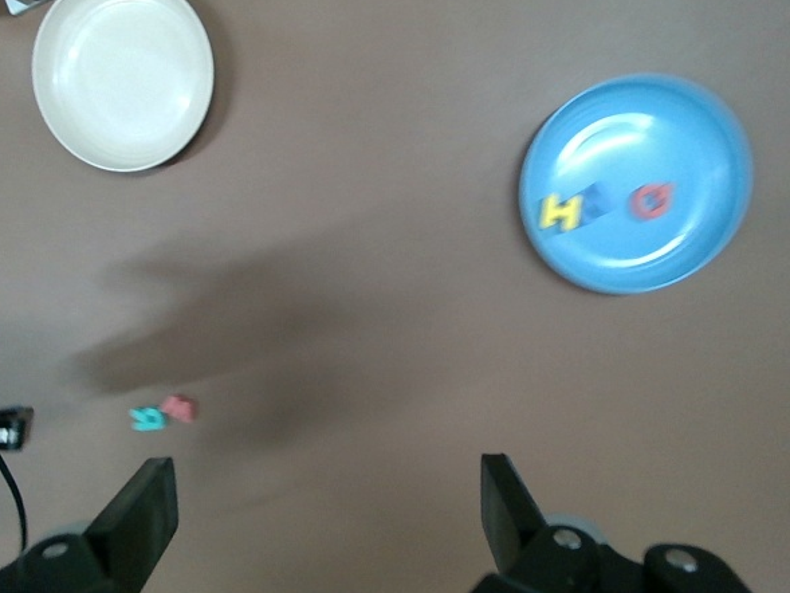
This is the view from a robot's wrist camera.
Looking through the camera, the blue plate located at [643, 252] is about 49.8 centimeters away.
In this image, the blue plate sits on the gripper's right.
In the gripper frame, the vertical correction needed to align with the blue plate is 4.2 centimeters up.
